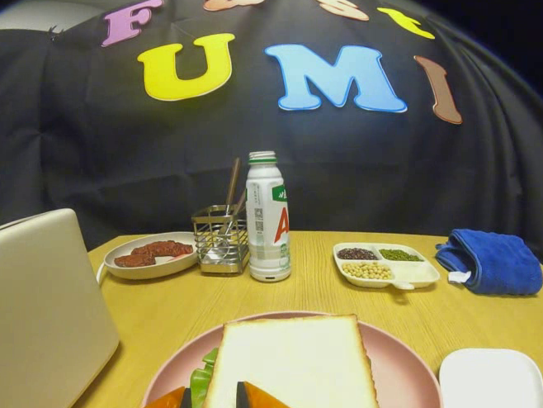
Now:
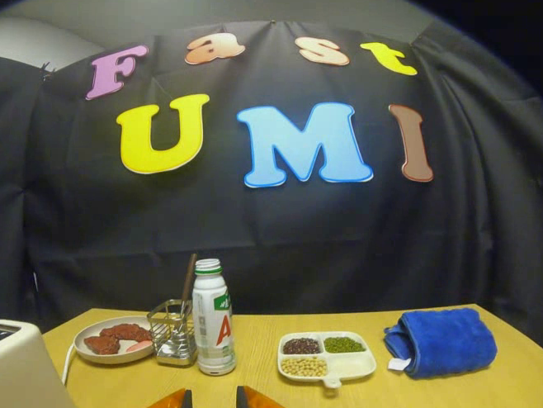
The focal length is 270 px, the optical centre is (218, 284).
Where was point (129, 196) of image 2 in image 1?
[155, 122]
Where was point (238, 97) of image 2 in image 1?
[263, 36]
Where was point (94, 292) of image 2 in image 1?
[120, 220]
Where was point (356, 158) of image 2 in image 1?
[388, 92]
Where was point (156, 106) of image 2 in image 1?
[179, 45]
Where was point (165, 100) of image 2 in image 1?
[188, 39]
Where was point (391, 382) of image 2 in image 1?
[455, 294]
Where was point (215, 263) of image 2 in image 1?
[270, 154]
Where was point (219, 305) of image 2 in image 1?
[277, 195]
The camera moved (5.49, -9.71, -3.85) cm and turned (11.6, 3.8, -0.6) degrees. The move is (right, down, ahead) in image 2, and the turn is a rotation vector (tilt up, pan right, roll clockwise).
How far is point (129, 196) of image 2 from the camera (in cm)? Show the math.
Match in image 1: (155, 122)
Lens distortion: too large to triangulate
Depth ≈ 79.6 cm
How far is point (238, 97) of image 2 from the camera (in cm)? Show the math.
Match in image 1: (263, 36)
Lens distortion: too large to triangulate
Depth ≈ 66.2 cm
